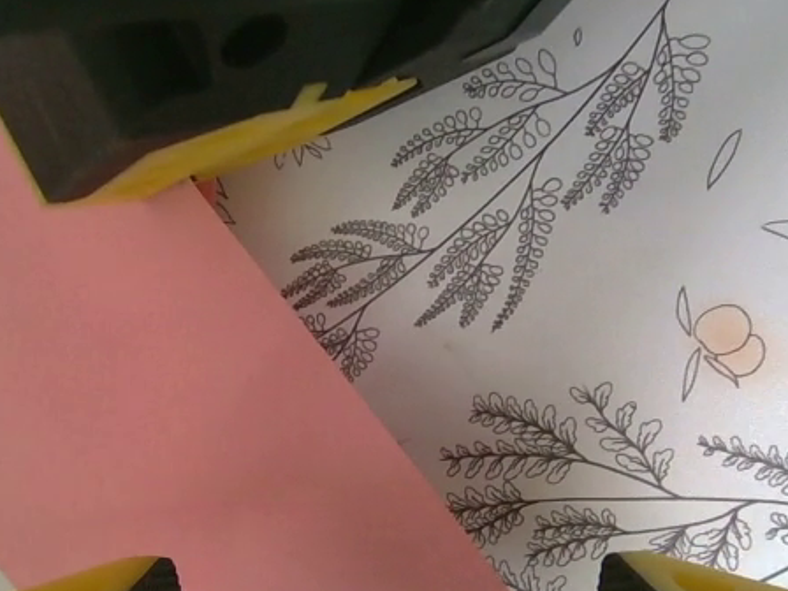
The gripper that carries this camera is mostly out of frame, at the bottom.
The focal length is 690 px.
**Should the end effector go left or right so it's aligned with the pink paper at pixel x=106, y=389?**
That's left.

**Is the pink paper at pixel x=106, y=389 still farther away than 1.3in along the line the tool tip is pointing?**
Yes.

